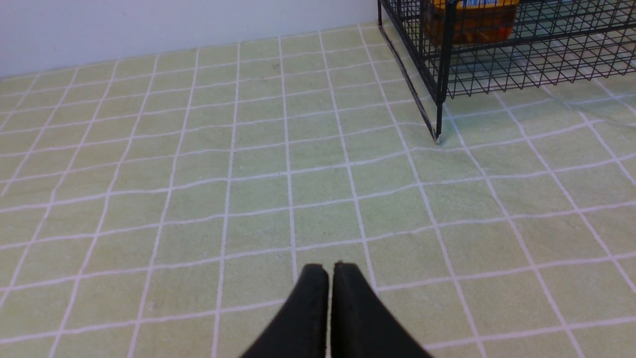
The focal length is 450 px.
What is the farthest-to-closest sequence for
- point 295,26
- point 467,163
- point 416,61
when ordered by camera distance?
1. point 295,26
2. point 416,61
3. point 467,163

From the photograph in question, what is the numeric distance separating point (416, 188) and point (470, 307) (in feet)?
0.33

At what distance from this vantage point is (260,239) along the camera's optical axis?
306 millimetres

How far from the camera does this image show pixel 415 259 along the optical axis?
28.2cm

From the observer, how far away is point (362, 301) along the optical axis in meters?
0.09

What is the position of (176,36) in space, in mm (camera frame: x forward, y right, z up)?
(532, -169, 175)

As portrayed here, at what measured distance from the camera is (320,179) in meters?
0.35

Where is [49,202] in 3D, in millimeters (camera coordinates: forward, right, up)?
(356, -213, -14)

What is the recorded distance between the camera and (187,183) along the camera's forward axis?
1.171ft

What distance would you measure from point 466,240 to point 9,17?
21.00 inches

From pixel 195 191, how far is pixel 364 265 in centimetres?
15.0

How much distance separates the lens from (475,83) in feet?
1.38

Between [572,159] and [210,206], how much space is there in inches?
10.67

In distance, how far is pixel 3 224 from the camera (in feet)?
1.12

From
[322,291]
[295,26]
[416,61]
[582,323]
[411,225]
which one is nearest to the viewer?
[322,291]

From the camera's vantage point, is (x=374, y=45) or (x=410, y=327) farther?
(x=374, y=45)

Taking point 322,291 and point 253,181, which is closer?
point 322,291

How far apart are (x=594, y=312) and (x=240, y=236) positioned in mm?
217

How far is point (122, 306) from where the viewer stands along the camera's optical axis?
10.88 inches

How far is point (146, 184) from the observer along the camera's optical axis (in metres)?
0.36

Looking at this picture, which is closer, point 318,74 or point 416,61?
point 416,61

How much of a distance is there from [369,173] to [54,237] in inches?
9.26

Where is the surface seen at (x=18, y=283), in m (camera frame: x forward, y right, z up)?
(0.297, -0.199, -0.065)
